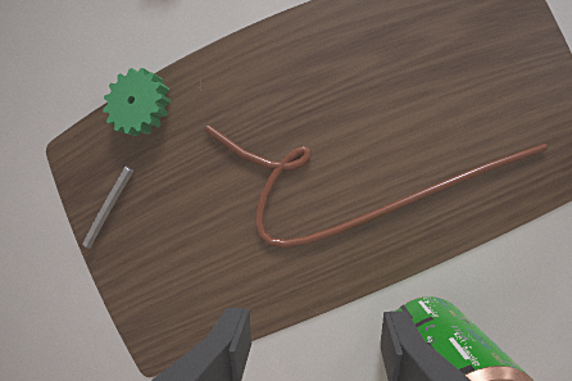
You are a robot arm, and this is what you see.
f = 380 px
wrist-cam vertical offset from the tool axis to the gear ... up by 9.2 centimeters
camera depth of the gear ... 23.1 centimeters
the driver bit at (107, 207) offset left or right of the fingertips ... left by 15.5 centimeters
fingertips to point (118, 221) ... 19.8 centimeters
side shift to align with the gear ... left by 12.5 centimeters
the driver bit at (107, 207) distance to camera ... 25.2 centimeters
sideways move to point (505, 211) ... right by 13.7 centimeters
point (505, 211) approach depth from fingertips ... 12.9 centimeters
